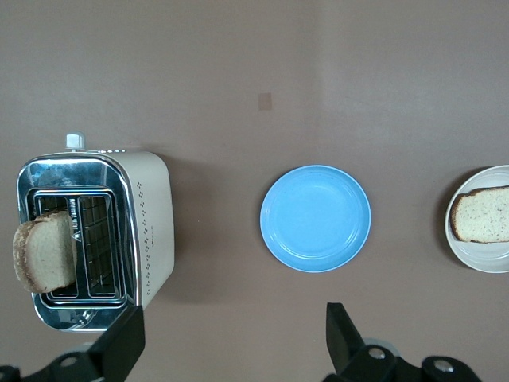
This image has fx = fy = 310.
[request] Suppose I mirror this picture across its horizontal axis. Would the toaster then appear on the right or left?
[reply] left
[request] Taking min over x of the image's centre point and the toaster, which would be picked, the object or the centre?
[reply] the object
